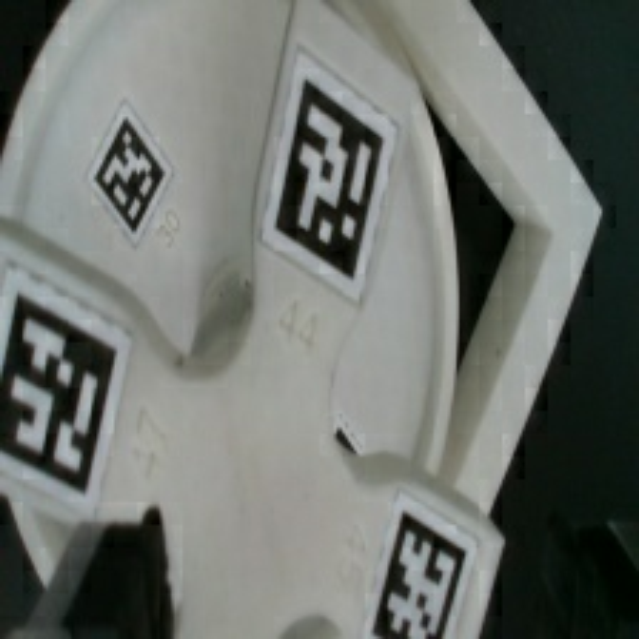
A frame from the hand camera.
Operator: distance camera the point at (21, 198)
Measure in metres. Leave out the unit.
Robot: 0.180
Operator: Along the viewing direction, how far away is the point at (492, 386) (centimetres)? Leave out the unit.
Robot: 21.3
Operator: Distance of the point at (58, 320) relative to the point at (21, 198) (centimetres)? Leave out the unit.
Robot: 11.3
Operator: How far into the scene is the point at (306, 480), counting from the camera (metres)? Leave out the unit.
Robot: 0.108
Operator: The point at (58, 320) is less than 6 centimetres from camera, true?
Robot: no
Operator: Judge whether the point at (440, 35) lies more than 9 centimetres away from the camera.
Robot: yes
